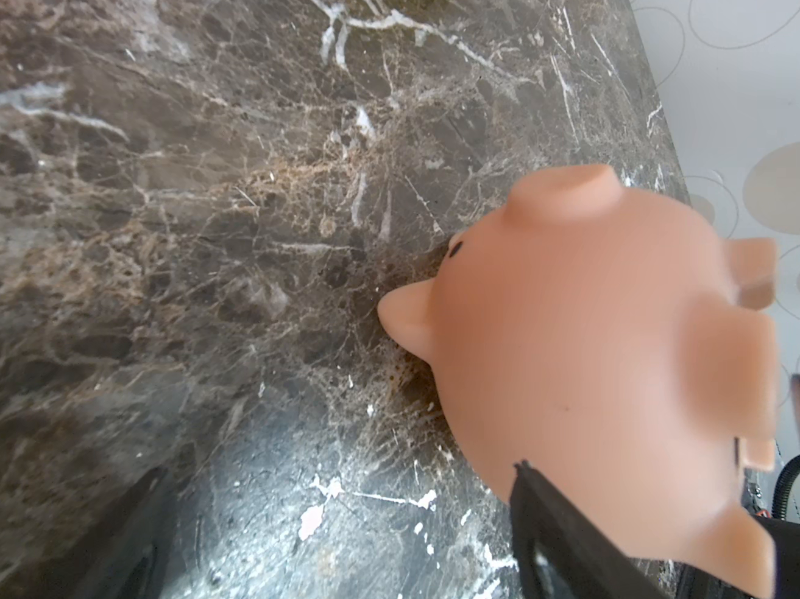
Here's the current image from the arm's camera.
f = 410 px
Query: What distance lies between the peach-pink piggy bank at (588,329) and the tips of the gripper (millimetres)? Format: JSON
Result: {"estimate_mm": 74}
